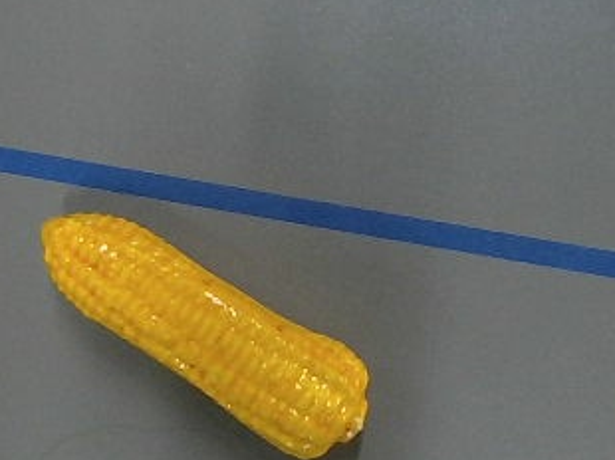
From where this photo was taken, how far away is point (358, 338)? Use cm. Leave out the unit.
34.9
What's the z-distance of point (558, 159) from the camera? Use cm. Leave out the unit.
34.1
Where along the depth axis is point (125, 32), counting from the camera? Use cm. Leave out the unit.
36.4
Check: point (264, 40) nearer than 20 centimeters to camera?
no
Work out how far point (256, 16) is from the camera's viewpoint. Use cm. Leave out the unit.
35.8
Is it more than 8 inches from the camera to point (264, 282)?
yes
